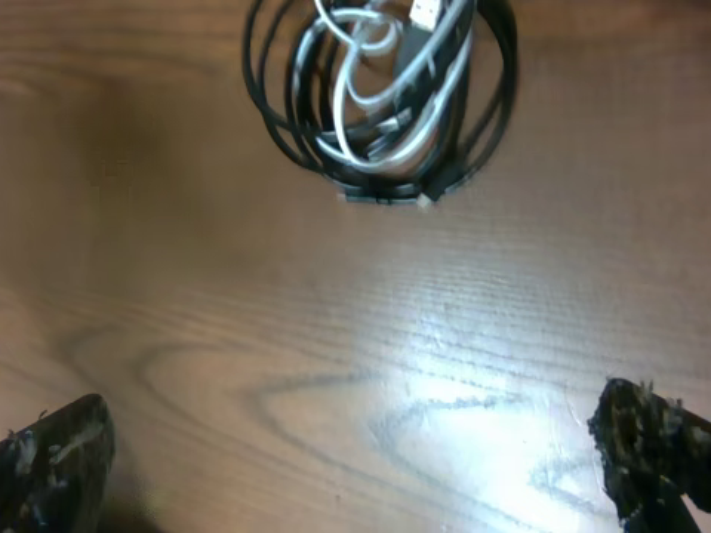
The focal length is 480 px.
**Does the spot at pixel (359, 381) appear deeper in the image than the spot at pixel (461, 150)? True or false?**
True.

**Judge whether the spot at pixel (126, 461) lies more than 0.7m away from the camera. True or false?**
False.

**What's the range from the camera to the spot at pixel (677, 370)?**
Around 0.227m.

**The spot at pixel (126, 461) from the spot at pixel (461, 150), distance?**
Around 0.377m.

